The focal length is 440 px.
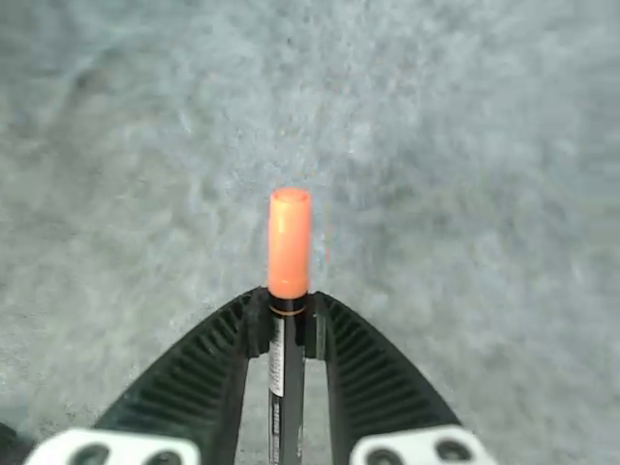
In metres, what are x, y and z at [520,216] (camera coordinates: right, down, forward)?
(0.072, -0.006, 0.157)

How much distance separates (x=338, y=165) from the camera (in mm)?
148

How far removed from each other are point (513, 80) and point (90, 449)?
0.140 metres

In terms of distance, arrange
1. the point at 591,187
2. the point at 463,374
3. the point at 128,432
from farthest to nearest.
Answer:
1. the point at 463,374
2. the point at 591,187
3. the point at 128,432

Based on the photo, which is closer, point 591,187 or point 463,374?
point 591,187

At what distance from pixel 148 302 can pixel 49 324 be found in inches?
1.82

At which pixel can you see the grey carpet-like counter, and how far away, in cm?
(465, 145), 14.4 cm

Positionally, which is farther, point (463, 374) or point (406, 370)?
point (463, 374)

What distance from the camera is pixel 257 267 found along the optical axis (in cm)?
17.0

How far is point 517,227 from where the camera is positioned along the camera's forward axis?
15.9 cm

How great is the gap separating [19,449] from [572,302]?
10.87 inches

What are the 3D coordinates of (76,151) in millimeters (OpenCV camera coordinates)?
(-82, -28, 148)

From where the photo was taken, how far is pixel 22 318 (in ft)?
0.608

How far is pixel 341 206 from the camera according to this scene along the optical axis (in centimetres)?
15.6

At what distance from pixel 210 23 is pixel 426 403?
11.5cm

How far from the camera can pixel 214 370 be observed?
96 mm

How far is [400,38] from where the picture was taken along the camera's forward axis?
0.128 metres

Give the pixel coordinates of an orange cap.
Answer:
[289, 247]

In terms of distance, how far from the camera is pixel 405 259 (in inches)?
6.56
